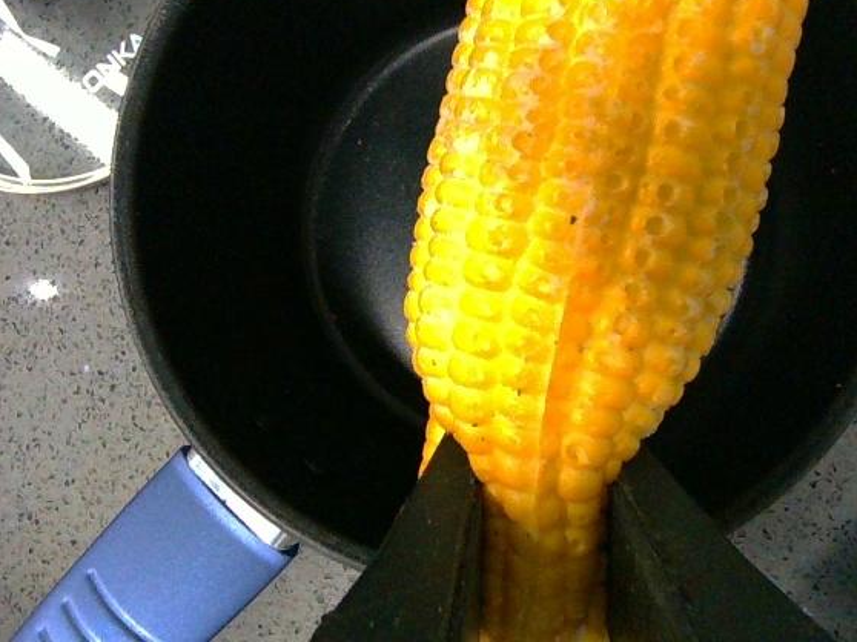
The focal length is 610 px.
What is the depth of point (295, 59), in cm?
18.0
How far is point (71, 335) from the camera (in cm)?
24.0
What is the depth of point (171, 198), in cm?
15.0
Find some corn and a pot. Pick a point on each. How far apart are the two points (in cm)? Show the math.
Corn: pixel (607, 135), depth ≈ 7.6 cm
Pot: pixel (278, 112), depth ≈ 18.7 cm
Offset across the image ≈ 8.2 cm
Depth offset = 18.7 - 7.6 = 11.1 cm
Distance = √(offset across the image² + depth offset²) = √(8.2² + 11.1²) = 13.8 cm
